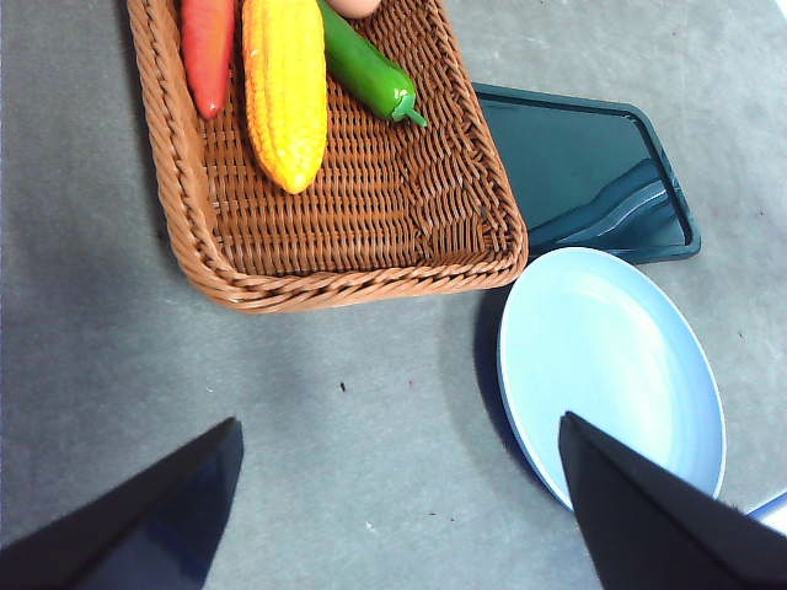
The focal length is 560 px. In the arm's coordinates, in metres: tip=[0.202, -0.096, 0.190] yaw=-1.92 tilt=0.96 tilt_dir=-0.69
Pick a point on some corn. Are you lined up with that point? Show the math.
Corn: pixel (285, 86)
Where the gripper would land if lowered straight down: (242, 529)
Gap right in the image ~ -0.022 m (as if seen from straight overhead; perspective puts the point's pixel right of the landing spot)
Gap up in the image ~ 0.212 m
Image right, in the arm's axes = (cos(yaw), sin(yaw)) = (cos(-1.92), sin(-1.92)) = (-0.342, -0.940)
Image up, in the arm's axes = (-sin(yaw), cos(yaw)) = (0.940, -0.342)
Move = gap right * image right + gap up * image up = -0.022 * (-0.342, -0.940) + 0.212 * (0.940, -0.342) = (0.207, -0.052) m
Goal = tip + move = (0.202, -0.096) + (0.207, -0.052) = (0.409, -0.148) m
Length of the move = sqrt(0.207**2 + (-0.052)**2) = 0.213 m
Lined up (within 0.02 m)? 0.213 >= 0.02, so no
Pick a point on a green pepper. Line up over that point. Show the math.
Green pepper: pixel (365, 69)
Where the gripper would land if lowered straight down: (242, 529)
Gap right in the image ~ 0.028 m
Gap up in the image ~ 0.268 m
Image right, in the arm's axes = (cos(yaw), sin(yaw)) = (cos(-1.92), sin(-1.92)) = (-0.342, -0.940)
Image up, in the arm's axes = (-sin(yaw), cos(yaw)) = (0.940, -0.342)
Move = gap right * image right + gap up * image up = 0.028 * (-0.342, -0.940) + 0.268 * (0.940, -0.342) = (0.242, -0.118) m
Goal = tip + move = (0.202, -0.096) + (0.242, -0.118) = (0.444, -0.214) m
Length of the move = sqrt(0.242**2 + (-0.118)**2) = 0.269 m
Lined up before the move (within 0.02 m)? 0.269 >= 0.02, so no
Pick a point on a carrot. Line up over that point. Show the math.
Carrot: pixel (207, 48)
Where the gripper would land if lowered straight down: (242, 529)
Gap right in the image ~ -0.064 m
Gap up in the image ~ 0.238 m
Image right, in the arm's axes = (cos(yaw), sin(yaw)) = (cos(-1.92), sin(-1.92)) = (-0.342, -0.940)
Image up, in the arm's axes = (-sin(yaw), cos(yaw)) = (0.940, -0.342)
Move = gap right * image right + gap up * image up = -0.064 * (-0.342, -0.940) + 0.238 * (0.940, -0.342) = (0.246, -0.021) m
Goal = tip + move = (0.202, -0.096) + (0.246, -0.021) = (0.448, -0.117) m
Length of the move = sqrt(0.246**2 + (-0.021)**2) = 0.247 m
Lined up before the move (within 0.02 m)? 0.247 >= 0.02, so no
